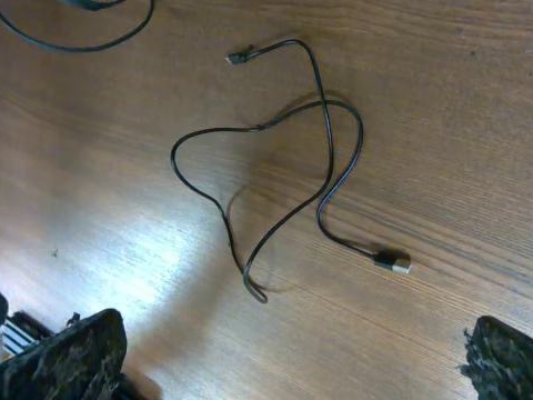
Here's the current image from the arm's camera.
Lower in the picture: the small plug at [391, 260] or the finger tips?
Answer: the finger tips
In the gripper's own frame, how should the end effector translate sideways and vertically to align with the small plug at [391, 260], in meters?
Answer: 0.074 m to the right; 0.100 m down
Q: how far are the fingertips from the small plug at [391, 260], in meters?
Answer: 0.220 m
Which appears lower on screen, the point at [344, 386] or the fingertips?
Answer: the point at [344, 386]
